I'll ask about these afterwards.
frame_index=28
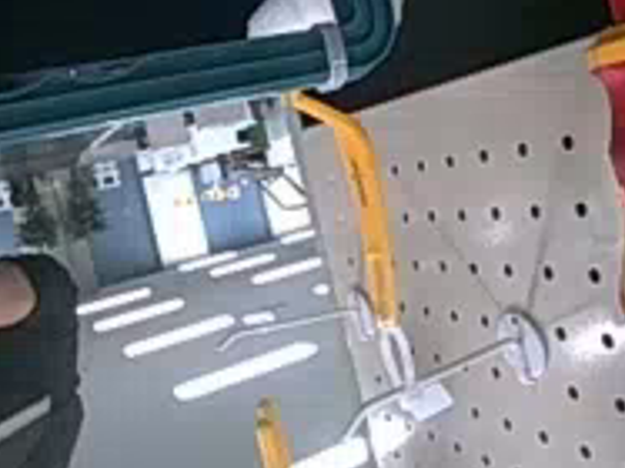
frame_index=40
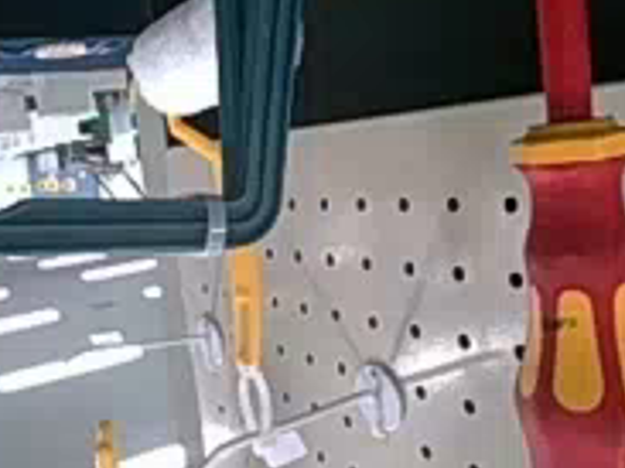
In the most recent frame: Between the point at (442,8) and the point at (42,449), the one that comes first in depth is the point at (442,8).
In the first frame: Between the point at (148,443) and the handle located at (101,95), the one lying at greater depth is the point at (148,443).
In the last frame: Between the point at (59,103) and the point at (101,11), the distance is 2.8 meters.
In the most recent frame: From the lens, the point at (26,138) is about 4.1 meters away.
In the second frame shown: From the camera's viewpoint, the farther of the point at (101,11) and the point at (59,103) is the point at (59,103).
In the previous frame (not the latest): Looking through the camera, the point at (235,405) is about 3.8 meters away.
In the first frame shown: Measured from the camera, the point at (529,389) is 0.4 meters away.
